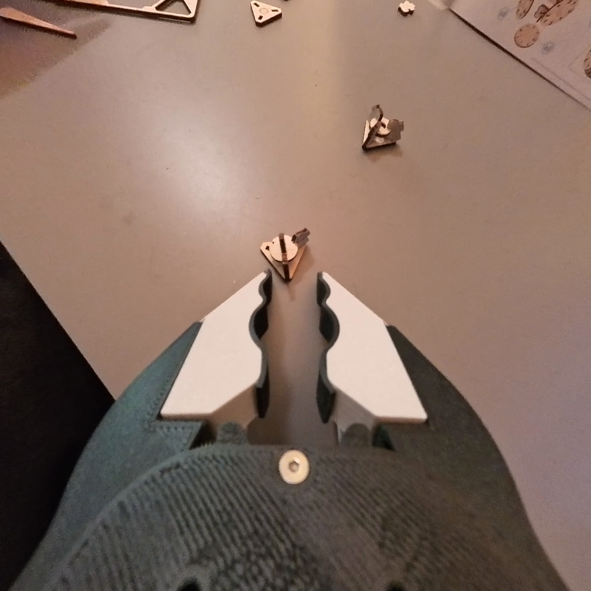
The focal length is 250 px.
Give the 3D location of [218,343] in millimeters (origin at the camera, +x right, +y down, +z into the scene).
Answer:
(-26, 16, 84)

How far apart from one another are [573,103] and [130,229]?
1.316 ft

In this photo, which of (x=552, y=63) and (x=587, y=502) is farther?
(x=552, y=63)

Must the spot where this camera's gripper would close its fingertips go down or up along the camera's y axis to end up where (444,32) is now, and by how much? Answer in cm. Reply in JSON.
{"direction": "up", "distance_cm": 24.8}

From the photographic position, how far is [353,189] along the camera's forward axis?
0.603 ft

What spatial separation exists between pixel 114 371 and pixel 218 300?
66 millimetres

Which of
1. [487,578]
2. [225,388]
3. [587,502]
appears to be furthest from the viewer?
[587,502]

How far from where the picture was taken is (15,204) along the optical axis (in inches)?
6.11

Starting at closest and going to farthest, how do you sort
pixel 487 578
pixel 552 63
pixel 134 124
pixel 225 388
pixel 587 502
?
pixel 487 578, pixel 225 388, pixel 587 502, pixel 134 124, pixel 552 63

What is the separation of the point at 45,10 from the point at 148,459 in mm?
352

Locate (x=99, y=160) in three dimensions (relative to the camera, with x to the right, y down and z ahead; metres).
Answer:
(-0.134, -0.093, 0.170)

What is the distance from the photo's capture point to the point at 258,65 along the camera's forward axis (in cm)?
21.0

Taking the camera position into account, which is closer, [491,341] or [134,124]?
[491,341]

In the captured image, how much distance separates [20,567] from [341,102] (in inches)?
13.47

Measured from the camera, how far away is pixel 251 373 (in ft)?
0.243

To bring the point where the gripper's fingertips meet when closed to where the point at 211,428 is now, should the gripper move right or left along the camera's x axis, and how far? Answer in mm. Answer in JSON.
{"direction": "left", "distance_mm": 22}

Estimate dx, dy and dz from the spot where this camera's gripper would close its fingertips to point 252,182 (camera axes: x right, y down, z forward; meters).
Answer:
(-0.031, -0.067, 0.025)

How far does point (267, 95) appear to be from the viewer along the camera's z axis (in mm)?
202

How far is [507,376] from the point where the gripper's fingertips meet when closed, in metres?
0.147

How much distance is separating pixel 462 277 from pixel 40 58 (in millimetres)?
353

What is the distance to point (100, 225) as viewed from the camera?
15.7 centimetres

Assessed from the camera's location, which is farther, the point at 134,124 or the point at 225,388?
the point at 134,124

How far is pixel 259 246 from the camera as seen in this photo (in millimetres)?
164

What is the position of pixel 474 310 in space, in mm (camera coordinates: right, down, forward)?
(119, 10, 165)

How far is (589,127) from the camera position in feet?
0.744

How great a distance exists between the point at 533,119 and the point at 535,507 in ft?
0.982

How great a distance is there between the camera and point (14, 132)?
6.66 inches
